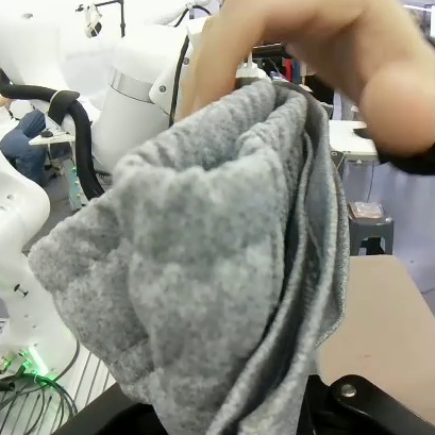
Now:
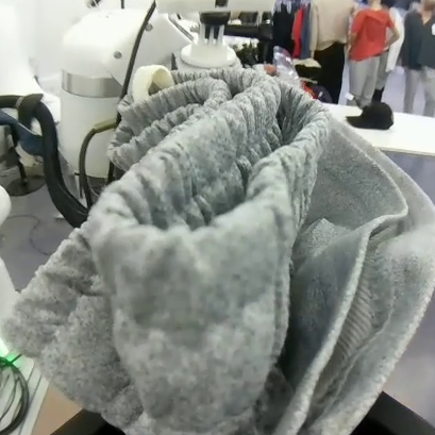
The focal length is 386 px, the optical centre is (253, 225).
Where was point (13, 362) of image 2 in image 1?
[55, 381]
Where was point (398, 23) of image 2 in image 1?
hidden
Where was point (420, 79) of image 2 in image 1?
hidden
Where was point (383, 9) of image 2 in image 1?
hidden
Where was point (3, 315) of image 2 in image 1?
[44, 328]
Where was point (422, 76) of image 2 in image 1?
hidden
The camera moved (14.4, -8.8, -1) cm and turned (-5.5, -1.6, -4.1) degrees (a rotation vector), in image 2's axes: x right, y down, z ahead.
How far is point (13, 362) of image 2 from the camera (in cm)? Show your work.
Same point in image 1: (55, 381)
Lens distortion: too large to triangulate
Depth by eye: about 73.7 cm
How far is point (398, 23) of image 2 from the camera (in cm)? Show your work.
Same point in image 1: hidden, so can't triangulate
Depth by eye: about 337.2 cm
